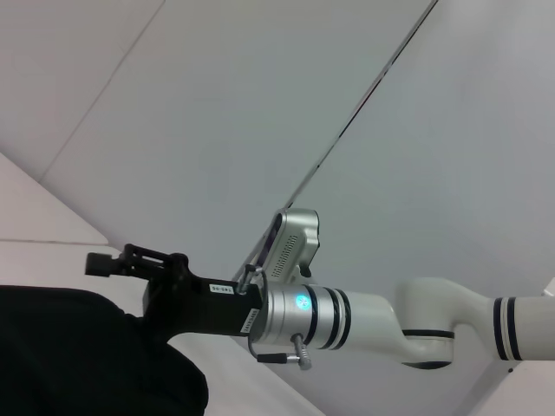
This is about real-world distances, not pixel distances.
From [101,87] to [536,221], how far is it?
2.398 feet

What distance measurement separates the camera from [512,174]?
0.80 metres

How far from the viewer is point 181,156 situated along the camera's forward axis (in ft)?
2.91

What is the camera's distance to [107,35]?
915mm

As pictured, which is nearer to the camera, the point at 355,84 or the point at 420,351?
the point at 420,351

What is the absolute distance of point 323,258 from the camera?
842 mm

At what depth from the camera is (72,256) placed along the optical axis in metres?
0.72

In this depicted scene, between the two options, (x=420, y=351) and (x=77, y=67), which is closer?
(x=420, y=351)

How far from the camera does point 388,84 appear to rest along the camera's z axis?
2.736 feet

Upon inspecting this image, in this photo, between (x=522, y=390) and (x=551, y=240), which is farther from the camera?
(x=522, y=390)

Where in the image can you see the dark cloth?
[88, 355]

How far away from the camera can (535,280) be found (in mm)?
784

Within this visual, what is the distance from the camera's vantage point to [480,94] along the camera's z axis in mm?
806

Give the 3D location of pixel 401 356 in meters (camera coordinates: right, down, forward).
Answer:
(0.134, 0.149, 0.546)

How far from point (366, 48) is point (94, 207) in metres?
0.52

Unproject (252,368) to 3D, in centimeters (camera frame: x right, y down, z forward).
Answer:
(-2.7, 22.9, 77.1)

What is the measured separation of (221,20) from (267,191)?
298mm

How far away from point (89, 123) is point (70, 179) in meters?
0.10
